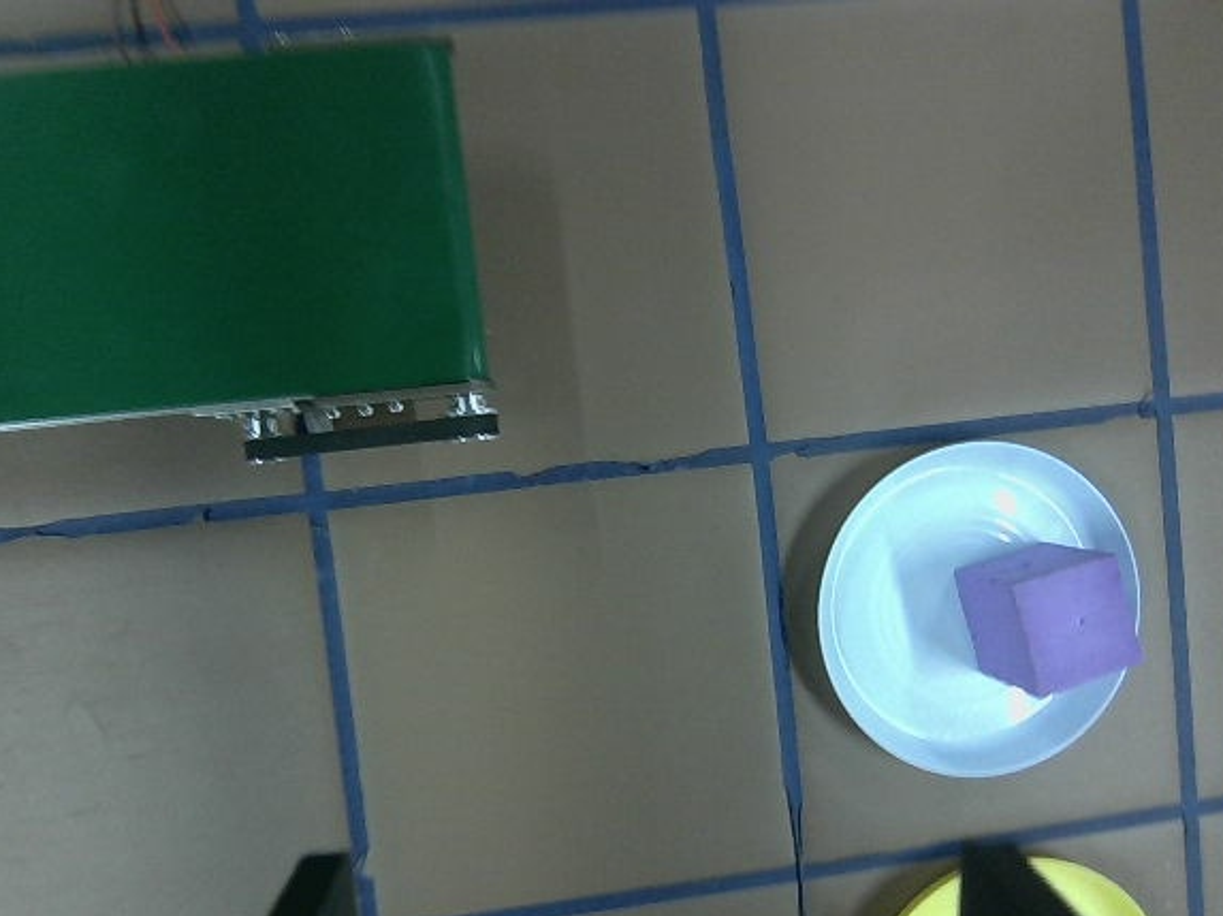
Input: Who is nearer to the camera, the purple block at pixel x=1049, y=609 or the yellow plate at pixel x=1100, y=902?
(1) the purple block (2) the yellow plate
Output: (1)
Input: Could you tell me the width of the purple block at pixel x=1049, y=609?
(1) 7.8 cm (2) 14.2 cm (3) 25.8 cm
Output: (1)
